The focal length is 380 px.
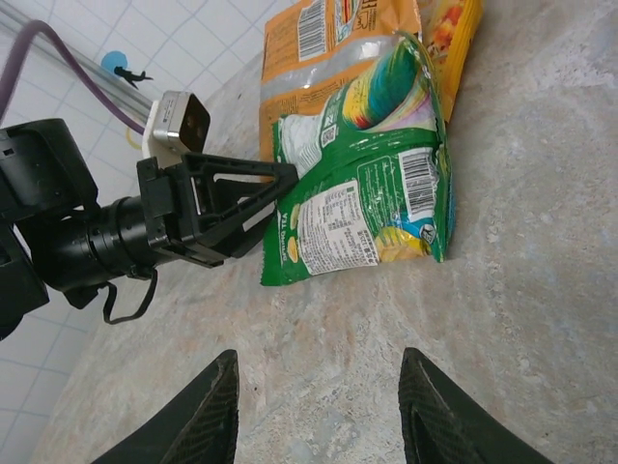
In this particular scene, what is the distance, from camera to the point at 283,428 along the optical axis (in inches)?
8.61

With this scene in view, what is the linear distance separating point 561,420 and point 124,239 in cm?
26.3

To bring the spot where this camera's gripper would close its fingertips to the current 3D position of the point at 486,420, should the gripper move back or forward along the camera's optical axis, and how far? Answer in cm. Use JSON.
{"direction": "back", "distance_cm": 3.4}

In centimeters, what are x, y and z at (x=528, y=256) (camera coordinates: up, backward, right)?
(-1.0, -16.3, 9.4)

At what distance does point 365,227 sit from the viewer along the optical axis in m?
0.210

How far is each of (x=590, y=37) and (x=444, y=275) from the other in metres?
0.143

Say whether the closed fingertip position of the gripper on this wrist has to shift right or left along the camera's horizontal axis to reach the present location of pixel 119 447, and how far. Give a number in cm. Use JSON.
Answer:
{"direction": "left", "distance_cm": 3.1}

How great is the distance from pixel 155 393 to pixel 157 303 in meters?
0.124

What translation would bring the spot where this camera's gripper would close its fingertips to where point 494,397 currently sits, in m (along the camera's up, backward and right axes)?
(-0.030, -0.053, 0.070)

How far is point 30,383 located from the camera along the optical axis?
0.588 metres

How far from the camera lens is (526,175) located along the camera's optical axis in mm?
181

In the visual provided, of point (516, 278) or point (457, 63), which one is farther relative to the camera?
point (457, 63)

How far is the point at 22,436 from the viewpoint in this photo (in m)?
0.569

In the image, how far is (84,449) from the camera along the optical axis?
1.336ft

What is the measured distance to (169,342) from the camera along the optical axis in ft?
1.234

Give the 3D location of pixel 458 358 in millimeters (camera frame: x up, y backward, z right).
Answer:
(-55, -165, 64)

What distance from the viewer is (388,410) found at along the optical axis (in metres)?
0.177

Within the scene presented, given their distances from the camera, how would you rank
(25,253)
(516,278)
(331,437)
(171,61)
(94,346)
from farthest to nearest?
(171,61), (94,346), (25,253), (331,437), (516,278)

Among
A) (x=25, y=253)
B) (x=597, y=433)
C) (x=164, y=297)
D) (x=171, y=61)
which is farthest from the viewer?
(x=171, y=61)

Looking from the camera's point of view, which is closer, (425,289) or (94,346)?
(425,289)

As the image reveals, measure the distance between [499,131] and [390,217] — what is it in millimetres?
78

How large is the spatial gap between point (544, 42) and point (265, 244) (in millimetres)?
221

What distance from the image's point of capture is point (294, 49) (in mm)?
315

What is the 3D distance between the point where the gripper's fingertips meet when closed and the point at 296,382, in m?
0.144

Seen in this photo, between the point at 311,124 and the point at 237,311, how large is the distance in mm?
163

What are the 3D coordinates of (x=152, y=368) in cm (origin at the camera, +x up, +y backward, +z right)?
(-13.7, -37.8, -16.2)
